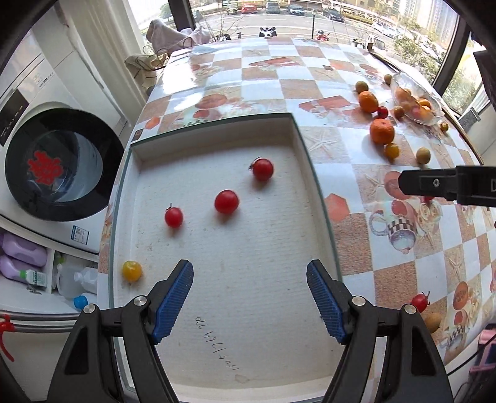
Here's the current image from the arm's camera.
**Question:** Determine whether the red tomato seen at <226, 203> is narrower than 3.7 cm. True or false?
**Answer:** true

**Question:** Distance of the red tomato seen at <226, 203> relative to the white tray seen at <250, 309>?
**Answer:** roughly 9.9 cm

